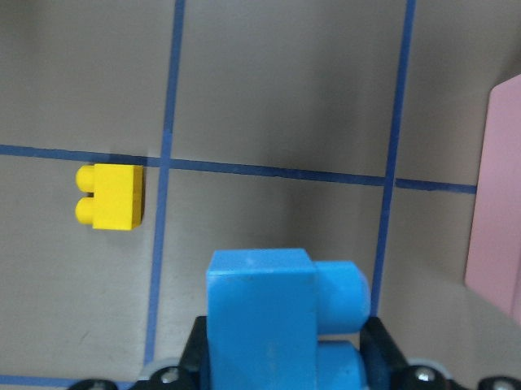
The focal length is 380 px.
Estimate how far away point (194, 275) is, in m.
0.403
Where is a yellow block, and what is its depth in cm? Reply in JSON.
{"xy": [112, 209], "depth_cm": 37.0}
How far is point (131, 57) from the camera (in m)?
0.385
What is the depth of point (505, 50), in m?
0.412
